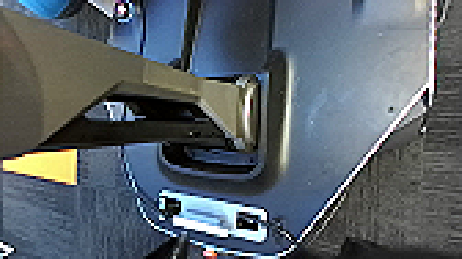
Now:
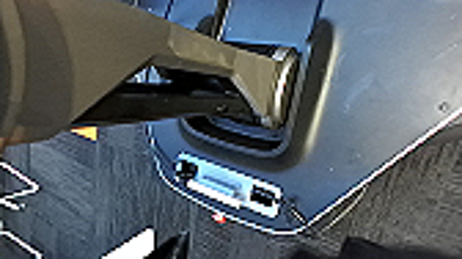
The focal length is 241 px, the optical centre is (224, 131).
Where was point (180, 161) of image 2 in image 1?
[161, 198]
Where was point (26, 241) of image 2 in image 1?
out of view
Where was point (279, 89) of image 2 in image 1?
[245, 112]
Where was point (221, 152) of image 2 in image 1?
[202, 183]
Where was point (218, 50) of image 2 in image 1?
[183, 79]
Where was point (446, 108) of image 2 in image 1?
[394, 110]
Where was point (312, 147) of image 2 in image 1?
[286, 164]
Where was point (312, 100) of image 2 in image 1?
[278, 119]
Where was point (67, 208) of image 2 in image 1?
out of view
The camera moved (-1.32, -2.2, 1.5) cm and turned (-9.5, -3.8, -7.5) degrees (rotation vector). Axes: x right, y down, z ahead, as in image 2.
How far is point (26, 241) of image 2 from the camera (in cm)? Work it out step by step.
In image 1: out of view, so can't triangulate
Depth ≈ 172.2 cm
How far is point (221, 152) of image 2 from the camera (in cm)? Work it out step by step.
In image 1: (202, 183)
Lens distortion: small
Without the rotation = (202, 183) rotated by (9.5, 3.8, 7.5) degrees = (214, 140)
Shift in y = 140 − 152 = -12 px
Pixels from centre = 140 − 131 = 9 px
Depth = (focal length × move down − pixels from centre × move ahead) / shift = (241 × (-2.2) − 9 × 1.5) / (-12) = (-530.2 − 13.5) / (-12) = -543.7 / (-12) = 45.3 cm
